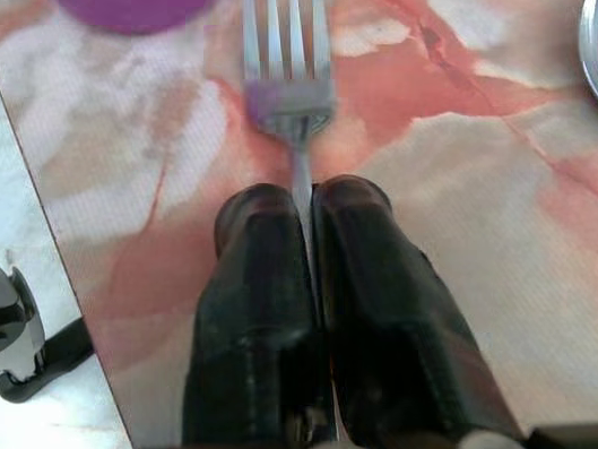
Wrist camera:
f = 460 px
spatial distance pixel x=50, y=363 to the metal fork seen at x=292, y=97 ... 65.0 cm
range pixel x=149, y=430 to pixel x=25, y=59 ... 11.2 cm
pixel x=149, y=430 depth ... 8.8 cm
